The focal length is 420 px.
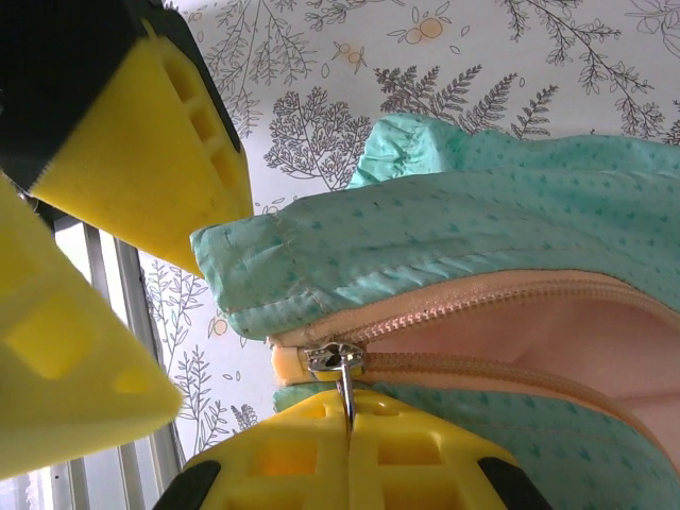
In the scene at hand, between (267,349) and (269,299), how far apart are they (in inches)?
4.81

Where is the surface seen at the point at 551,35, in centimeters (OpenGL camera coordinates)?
(10.4, 10.9, -20.4)

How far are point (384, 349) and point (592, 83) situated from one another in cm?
18.3

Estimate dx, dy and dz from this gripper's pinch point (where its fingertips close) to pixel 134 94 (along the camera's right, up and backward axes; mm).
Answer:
(-49, 72, -1)

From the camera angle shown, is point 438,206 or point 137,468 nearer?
point 438,206

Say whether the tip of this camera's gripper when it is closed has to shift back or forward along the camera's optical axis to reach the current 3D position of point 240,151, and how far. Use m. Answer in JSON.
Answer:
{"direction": "forward", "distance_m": 0.032}

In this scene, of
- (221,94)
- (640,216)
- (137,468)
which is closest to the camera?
(640,216)

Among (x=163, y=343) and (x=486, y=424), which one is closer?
(x=486, y=424)

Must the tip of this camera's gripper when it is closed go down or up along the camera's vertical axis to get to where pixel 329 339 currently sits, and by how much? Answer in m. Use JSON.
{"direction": "up", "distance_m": 0.018}

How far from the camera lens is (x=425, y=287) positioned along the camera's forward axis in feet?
0.277

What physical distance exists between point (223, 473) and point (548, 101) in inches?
8.18

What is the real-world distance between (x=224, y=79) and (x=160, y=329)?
0.148m

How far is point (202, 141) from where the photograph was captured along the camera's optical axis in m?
0.110

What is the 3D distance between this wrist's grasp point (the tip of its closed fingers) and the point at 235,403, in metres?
0.122

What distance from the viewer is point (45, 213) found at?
0.799ft

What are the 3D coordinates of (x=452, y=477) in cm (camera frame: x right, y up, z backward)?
(1.6, -3.2, -5.9)

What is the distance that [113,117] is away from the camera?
9.7 centimetres

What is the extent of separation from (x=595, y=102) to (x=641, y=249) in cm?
8.6

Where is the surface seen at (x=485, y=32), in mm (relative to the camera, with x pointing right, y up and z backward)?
(74, 115, -213)

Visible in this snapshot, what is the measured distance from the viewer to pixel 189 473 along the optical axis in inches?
2.40

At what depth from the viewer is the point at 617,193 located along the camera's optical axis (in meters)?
0.149

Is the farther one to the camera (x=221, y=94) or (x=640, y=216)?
(x=221, y=94)

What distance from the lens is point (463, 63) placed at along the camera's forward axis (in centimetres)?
21.2

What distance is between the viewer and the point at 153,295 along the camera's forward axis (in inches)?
8.69

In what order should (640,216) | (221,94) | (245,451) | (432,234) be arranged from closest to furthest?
(245,451) < (432,234) < (640,216) < (221,94)

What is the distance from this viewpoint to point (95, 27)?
0.286 ft

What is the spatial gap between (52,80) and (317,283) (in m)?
0.076
